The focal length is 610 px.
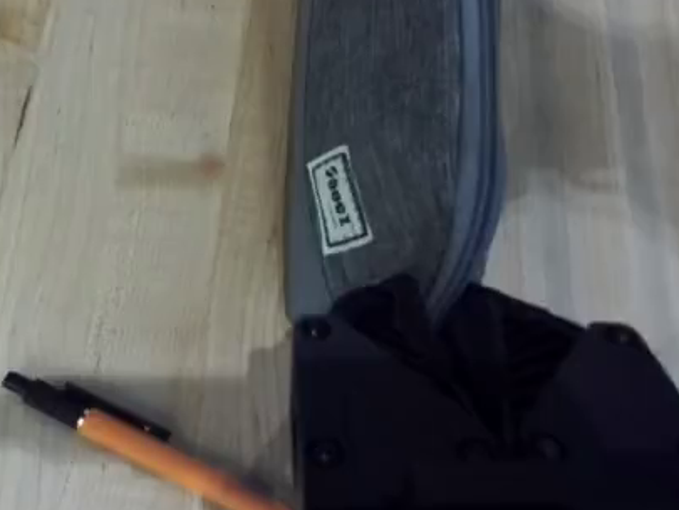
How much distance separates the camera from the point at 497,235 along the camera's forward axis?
0.932 feet

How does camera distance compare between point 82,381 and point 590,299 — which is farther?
point 590,299

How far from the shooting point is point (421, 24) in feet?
0.694

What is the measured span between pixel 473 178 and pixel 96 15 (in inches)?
7.71

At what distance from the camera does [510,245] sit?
0.932 ft

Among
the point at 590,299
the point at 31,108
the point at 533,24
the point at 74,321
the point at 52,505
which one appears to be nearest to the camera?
the point at 52,505

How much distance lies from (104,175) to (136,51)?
6.4cm

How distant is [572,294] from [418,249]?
4.48 inches

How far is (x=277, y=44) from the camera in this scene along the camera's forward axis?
291 millimetres

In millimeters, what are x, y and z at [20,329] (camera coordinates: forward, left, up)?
(227, 124, -29)

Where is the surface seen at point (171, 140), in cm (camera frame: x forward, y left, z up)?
(26.4, 7.4, 5.1)

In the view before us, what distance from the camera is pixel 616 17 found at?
34.0 centimetres

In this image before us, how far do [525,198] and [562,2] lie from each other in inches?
4.75

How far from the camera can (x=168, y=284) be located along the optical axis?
0.245 meters

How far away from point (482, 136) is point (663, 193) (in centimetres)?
15.8

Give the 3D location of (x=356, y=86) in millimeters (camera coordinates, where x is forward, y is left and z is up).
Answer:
(222, -6, 61)

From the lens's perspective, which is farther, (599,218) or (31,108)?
(599,218)

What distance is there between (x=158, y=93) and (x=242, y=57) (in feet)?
0.144

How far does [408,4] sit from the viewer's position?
21.6 centimetres

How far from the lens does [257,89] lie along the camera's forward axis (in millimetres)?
281

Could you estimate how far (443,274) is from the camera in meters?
0.195

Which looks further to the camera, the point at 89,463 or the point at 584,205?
the point at 584,205

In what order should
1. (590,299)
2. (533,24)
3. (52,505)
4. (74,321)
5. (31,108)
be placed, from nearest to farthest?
(52,505), (74,321), (31,108), (590,299), (533,24)
